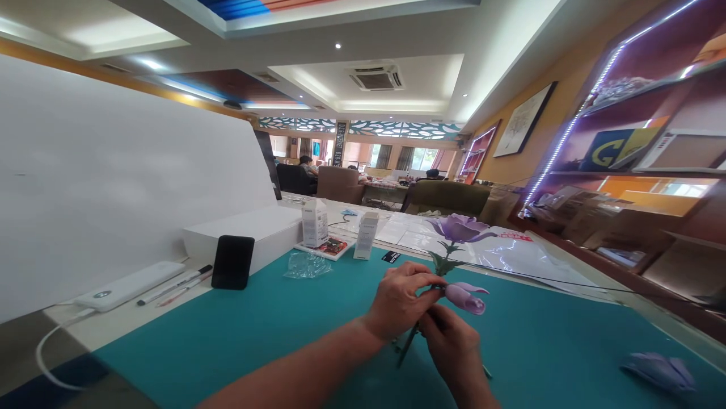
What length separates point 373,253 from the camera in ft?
2.231

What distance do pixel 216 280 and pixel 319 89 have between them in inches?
254.07

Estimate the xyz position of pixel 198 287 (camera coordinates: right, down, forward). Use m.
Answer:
(-0.405, 0.270, 0.440)

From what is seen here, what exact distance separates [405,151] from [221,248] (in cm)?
811.5

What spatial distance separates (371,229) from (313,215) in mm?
213

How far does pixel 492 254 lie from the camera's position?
892mm

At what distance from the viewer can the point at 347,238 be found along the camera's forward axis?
2.551ft

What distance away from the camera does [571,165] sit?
125.3cm

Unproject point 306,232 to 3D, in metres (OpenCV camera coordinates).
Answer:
(-0.202, 0.133, 0.648)

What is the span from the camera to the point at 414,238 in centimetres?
90.3

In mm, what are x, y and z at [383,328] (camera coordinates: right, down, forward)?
(27, 208, 226)

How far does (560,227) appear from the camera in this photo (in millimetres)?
999

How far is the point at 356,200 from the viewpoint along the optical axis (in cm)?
355.4

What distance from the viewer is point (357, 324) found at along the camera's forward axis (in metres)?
0.236

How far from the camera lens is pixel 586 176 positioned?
1.244 m

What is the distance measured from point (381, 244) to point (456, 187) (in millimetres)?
1514
